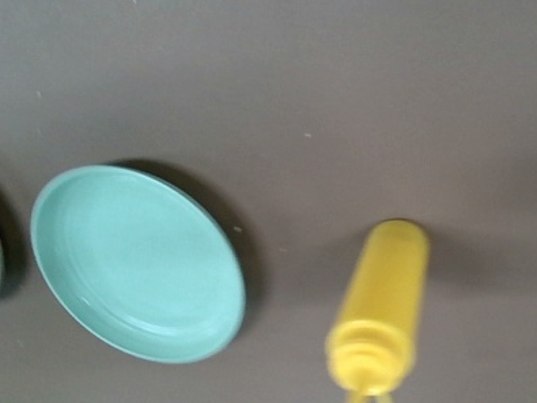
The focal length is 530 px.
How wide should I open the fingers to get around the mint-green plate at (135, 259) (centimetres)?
20.2cm
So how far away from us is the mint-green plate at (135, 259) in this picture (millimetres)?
482mm
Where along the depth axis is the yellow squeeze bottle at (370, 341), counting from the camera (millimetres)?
291mm
